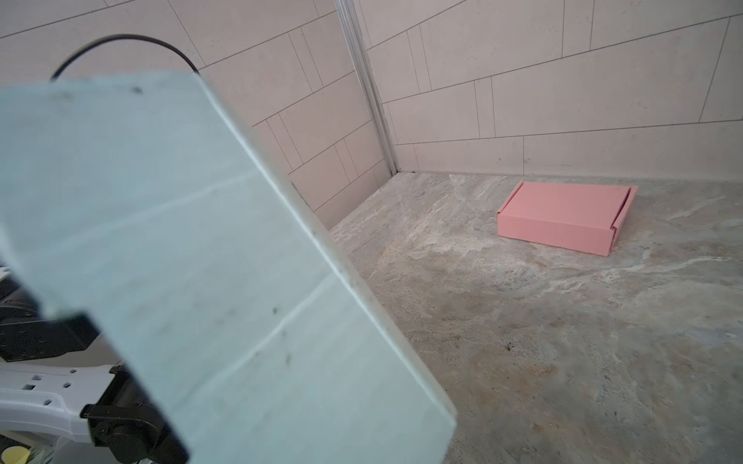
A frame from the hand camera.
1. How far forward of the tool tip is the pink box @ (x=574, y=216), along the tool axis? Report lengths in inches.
approx. 11.7 inches
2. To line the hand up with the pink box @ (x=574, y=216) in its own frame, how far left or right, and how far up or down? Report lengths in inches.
12.7 inches right, 1.7 inches down
